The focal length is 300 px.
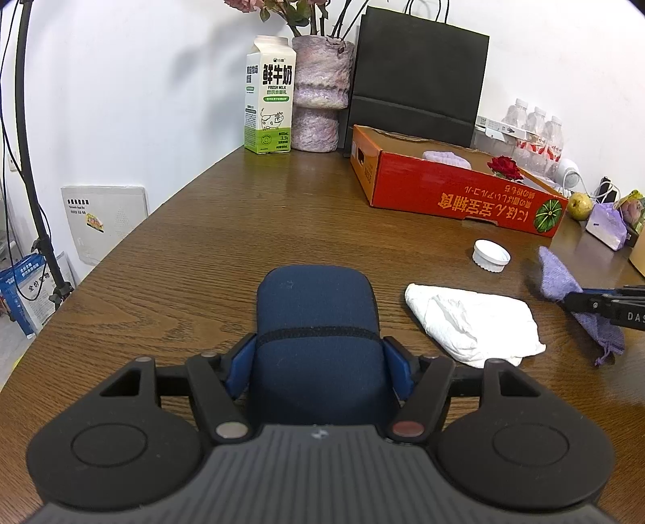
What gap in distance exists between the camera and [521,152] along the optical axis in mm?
560

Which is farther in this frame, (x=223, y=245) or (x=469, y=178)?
(x=469, y=178)

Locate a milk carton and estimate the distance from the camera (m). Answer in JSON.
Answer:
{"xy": [267, 94], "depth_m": 0.461}

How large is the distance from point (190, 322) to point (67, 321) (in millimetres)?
99

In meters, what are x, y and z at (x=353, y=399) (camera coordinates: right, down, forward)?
(0.013, 0.052, 0.111)

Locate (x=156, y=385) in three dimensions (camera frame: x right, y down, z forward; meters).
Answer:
(-0.050, 0.035, 0.076)

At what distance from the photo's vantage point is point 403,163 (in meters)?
0.318

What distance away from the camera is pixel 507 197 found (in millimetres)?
339

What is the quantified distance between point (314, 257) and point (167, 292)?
12.3cm

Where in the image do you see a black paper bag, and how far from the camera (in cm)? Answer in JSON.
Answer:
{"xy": [415, 76], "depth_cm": 46.5}

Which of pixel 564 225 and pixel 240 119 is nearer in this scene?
pixel 564 225

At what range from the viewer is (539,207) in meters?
0.346

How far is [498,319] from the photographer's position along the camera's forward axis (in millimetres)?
195

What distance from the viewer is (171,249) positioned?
24.1 cm

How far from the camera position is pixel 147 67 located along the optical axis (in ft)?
1.815

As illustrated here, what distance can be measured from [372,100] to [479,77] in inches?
8.85

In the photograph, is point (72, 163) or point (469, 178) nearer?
point (469, 178)

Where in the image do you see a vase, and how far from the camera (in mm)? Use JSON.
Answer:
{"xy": [320, 93], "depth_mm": 487}

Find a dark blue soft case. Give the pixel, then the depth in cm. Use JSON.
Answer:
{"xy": [317, 306], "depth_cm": 14.6}

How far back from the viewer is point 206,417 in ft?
0.206

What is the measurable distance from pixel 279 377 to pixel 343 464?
0.072 meters
